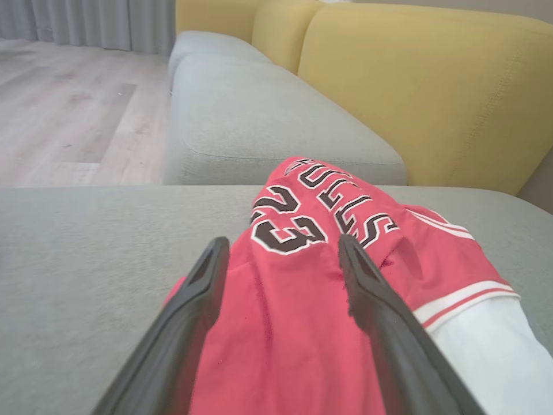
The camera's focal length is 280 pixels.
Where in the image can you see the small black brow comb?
I don't see any small black brow comb in this image.
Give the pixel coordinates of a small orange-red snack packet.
I don't see a small orange-red snack packet.
Give the depth of the spot at (x=139, y=310) relative to the camera. No need to be exact.
20cm, roughly.
